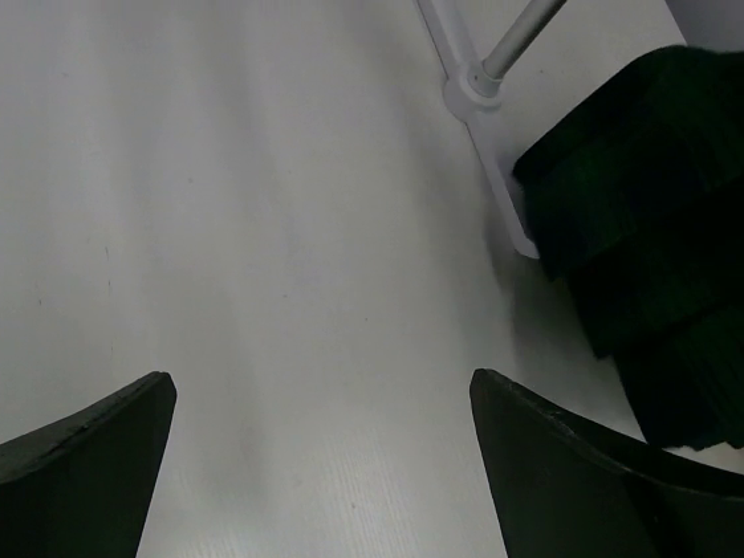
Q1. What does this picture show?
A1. A dim view from above of a pale surface, with two dark gripper fingers at the bottom, dark green and black fabric at the right, and a white base bar with a metal pole near the top.

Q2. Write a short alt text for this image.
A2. Dark gripper fingers over a pale surface beside dark fabric and a pole on a white base.

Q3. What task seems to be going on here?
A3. Possibly handling cloth near a stand

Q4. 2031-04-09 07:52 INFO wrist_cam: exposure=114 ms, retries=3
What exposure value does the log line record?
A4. 114 ms

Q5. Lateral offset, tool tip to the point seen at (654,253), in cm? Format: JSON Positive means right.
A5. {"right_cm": 23.5}

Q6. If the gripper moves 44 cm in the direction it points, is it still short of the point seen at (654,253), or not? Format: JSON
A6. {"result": false}

